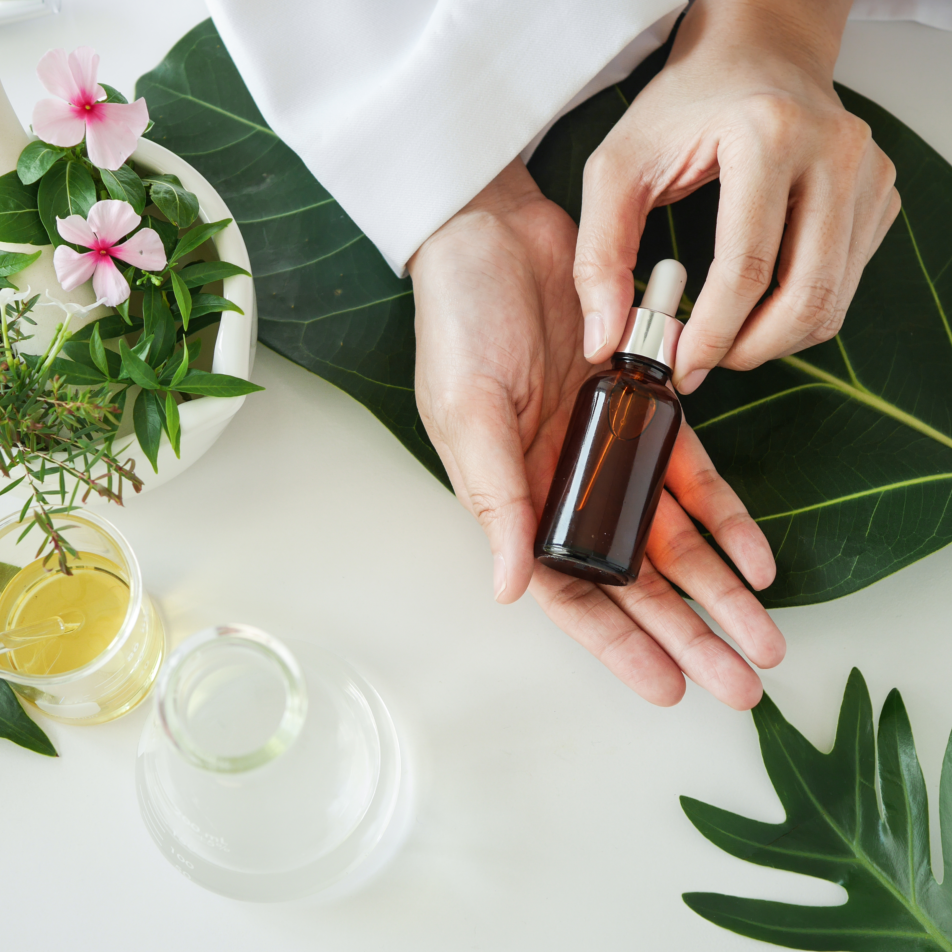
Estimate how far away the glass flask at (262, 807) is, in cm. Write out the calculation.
Opposite edges: (136, 767), (400, 767)
Physical size ≈ 7.6 cm
Size in the image = 400 − 136 = 264 px
Focal length ≈ 2200 px
Distance = focal length × physical size / size in the image = 2200 × 7.6 / 264 = 63.3 cm
